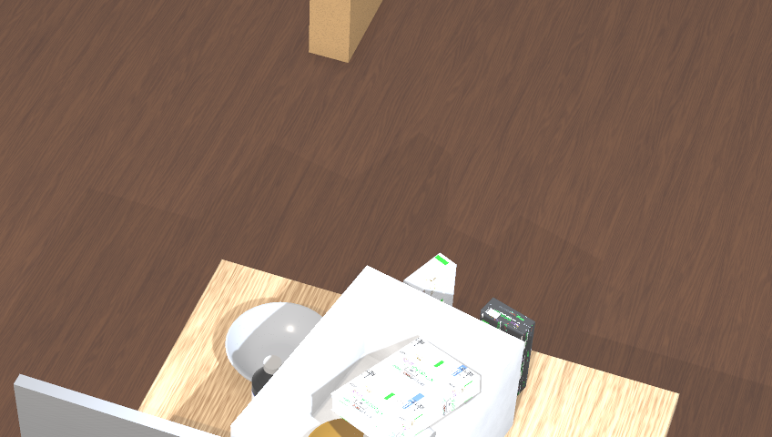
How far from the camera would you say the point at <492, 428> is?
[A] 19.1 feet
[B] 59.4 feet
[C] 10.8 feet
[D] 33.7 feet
[C]
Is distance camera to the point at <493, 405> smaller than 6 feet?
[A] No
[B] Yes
[A]
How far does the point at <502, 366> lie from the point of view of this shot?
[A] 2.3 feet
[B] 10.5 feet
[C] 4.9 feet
[B]
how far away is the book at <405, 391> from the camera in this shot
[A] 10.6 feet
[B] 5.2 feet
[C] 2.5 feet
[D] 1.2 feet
[A]
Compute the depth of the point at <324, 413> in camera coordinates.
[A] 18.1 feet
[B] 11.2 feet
[B]
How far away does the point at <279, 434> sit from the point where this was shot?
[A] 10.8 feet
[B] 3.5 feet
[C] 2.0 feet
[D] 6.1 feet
[A]
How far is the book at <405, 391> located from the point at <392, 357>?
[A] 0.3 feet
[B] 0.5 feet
[A]
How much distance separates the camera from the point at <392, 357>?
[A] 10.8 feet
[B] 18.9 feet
[A]
